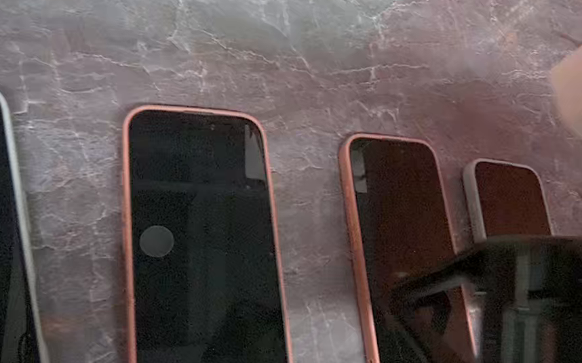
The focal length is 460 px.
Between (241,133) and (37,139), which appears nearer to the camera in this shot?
(37,139)

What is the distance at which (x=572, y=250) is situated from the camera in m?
0.146

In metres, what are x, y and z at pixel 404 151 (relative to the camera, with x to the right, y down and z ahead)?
(0.076, -0.018, 0.299)

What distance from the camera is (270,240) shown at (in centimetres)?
24.0

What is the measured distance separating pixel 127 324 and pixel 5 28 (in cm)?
14.6

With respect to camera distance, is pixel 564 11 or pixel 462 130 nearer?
pixel 462 130

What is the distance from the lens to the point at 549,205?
14.26 inches

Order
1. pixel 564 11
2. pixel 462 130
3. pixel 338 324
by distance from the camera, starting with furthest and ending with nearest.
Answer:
pixel 564 11 > pixel 462 130 > pixel 338 324

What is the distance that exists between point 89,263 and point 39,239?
0.023m

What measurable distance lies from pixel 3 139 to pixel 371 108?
0.212 meters

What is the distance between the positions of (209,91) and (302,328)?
134 millimetres

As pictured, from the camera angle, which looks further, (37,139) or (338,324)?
(338,324)

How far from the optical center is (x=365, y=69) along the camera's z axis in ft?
1.064

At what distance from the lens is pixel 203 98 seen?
0.263m

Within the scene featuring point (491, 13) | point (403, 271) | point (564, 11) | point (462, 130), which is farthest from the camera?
point (564, 11)

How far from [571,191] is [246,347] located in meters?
0.319

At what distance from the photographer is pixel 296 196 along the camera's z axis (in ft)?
0.874

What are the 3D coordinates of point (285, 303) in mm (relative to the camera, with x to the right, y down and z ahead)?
(-2, 58, 231)

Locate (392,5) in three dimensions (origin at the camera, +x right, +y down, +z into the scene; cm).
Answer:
(8.1, -12.9, 35.9)

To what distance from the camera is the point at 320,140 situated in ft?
0.941

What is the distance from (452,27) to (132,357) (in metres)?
0.338

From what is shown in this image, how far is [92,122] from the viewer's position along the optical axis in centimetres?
23.2

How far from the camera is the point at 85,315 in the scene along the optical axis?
202 millimetres
